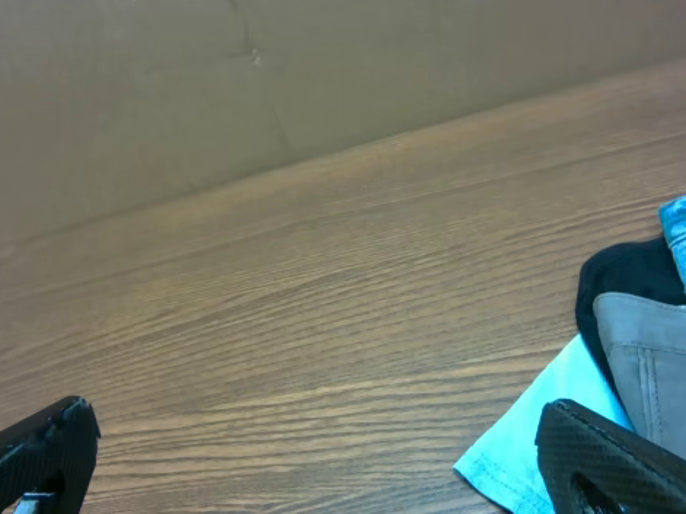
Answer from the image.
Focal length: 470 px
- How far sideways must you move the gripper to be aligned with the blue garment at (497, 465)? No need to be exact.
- Looks like 89 mm to the right.
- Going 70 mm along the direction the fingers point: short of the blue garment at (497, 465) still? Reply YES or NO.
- YES
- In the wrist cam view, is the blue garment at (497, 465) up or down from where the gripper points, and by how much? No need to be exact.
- Offset is 122 mm down.
